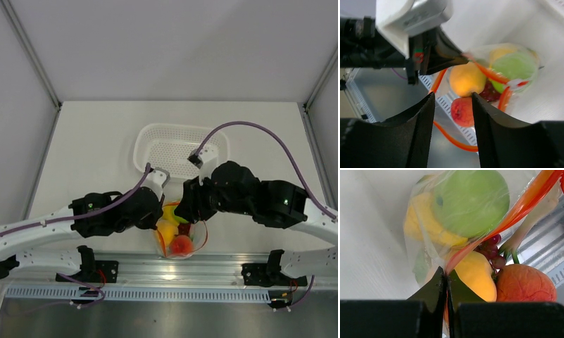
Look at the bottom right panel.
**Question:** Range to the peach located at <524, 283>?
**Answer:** Looks like 19.4 cm.

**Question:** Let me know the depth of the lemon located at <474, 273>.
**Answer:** Depth: 18.3 cm.

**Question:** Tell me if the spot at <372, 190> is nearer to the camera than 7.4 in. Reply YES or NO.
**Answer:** NO.

